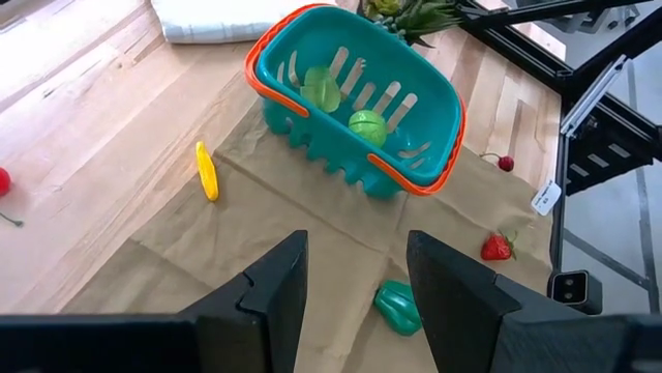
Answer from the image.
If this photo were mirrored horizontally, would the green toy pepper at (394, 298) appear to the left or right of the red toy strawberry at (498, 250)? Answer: right
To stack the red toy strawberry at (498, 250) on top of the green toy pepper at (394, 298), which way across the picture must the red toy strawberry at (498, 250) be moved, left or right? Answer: left
